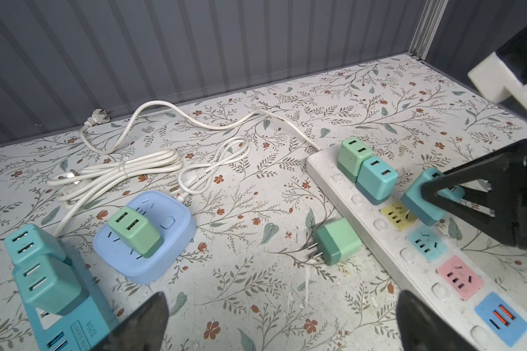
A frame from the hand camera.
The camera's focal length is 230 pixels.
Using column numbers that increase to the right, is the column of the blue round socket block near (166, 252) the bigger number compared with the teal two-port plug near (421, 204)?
No.
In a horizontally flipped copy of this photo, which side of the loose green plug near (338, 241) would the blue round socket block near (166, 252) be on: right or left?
Right.
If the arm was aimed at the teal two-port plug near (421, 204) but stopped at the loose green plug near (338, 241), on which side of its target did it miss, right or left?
Left.
